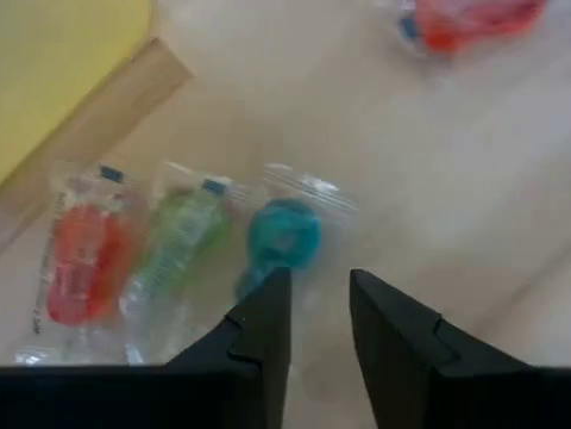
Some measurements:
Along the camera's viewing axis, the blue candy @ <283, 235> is 139 mm out.
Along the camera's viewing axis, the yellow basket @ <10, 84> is 117 mm out.
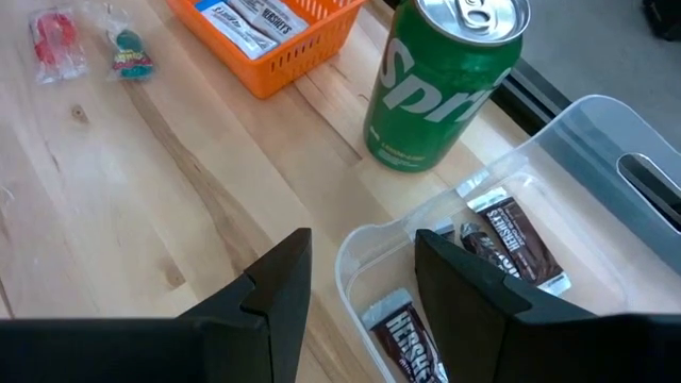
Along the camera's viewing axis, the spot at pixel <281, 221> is 234 mm out.
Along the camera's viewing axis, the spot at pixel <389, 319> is 206 mm out.
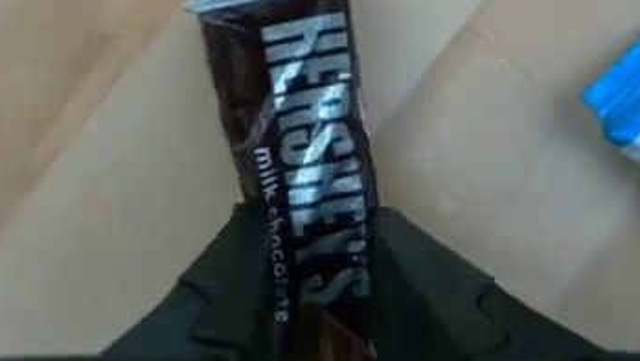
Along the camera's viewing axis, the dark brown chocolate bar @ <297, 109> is 96 mm out.
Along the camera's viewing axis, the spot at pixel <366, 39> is 110 mm out.
